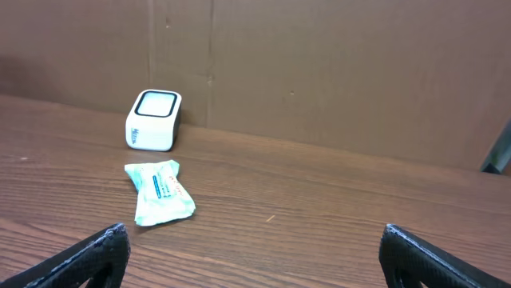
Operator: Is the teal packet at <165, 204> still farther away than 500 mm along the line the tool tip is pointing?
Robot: No
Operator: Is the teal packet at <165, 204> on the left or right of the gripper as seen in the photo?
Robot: Left, as far as I can tell.
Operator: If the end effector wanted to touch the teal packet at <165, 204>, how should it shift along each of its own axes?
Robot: The gripper should go 115 mm left, 140 mm down and 199 mm forward.
